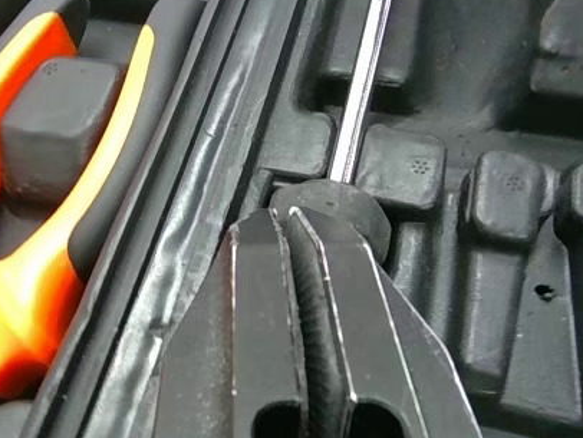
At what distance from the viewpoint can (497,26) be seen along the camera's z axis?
0.143 m

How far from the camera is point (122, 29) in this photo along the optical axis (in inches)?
5.82

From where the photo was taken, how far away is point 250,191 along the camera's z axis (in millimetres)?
111

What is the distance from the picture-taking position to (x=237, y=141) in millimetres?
112

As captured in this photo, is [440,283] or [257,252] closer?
[257,252]

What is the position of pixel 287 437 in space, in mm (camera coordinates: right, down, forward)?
(0, 23, 58)

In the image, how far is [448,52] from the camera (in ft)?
0.456

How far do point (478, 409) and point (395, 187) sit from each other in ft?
0.139

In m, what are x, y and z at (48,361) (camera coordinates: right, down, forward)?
(-0.042, 0.024, 0.094)

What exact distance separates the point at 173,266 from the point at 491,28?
99mm

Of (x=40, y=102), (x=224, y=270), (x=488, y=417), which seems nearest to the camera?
(x=224, y=270)

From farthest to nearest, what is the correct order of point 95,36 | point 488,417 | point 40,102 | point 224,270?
point 95,36, point 40,102, point 488,417, point 224,270

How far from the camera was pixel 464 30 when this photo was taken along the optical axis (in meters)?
0.143

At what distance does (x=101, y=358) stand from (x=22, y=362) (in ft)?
0.052

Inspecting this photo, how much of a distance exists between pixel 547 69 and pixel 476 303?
5.5 centimetres

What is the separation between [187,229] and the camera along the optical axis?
10.2 centimetres

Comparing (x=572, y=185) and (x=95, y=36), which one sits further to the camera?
(x=95, y=36)

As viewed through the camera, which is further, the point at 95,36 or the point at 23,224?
the point at 95,36

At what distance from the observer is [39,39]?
126mm

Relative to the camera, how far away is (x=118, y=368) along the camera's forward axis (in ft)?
0.292

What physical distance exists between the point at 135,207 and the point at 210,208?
1.4 centimetres

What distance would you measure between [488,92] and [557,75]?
0.015m

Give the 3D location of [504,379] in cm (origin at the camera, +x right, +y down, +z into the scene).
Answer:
(3.5, 2.7, 9.5)
